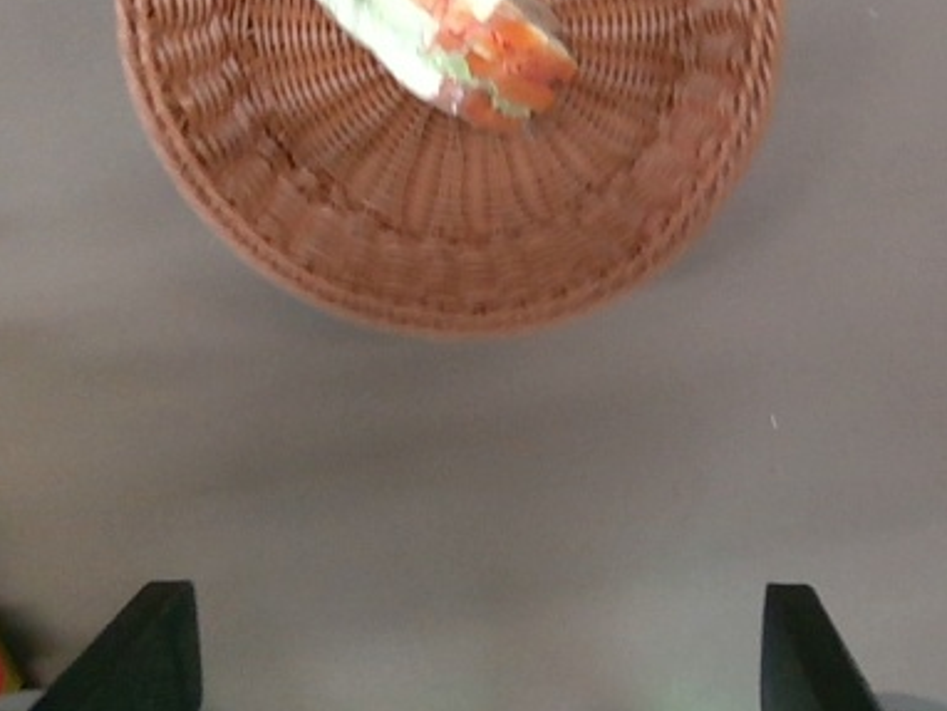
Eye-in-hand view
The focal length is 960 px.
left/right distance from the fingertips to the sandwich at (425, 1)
3.8 cm to the left
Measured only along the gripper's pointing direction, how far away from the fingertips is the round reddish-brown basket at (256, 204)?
31.6 cm
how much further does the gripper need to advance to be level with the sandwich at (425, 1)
22.7 cm
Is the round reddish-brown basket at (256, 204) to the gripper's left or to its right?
left
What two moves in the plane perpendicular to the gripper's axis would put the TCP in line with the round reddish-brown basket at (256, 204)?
13.4 cm to the left, 4.3 cm up
